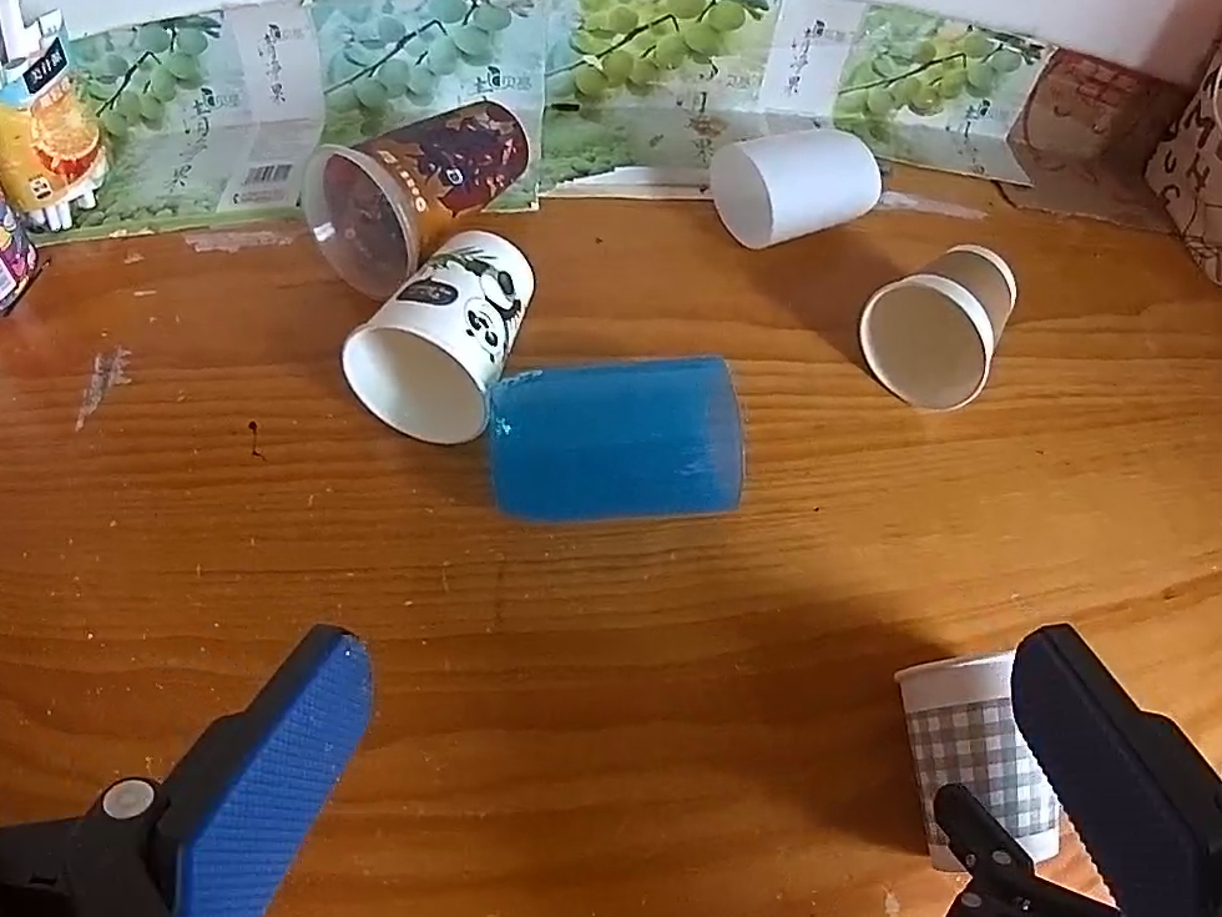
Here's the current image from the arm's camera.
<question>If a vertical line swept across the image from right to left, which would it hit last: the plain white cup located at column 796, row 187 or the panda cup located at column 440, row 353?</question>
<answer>The panda cup</answer>
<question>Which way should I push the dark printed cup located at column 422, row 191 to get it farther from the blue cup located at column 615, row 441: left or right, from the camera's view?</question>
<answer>Left</answer>
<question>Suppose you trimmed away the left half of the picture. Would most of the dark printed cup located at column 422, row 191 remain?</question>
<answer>No</answer>
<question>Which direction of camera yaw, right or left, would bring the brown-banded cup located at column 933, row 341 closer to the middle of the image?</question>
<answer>Right</answer>
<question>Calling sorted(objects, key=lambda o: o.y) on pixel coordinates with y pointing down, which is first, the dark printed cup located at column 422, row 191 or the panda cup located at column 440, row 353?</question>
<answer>The dark printed cup</answer>
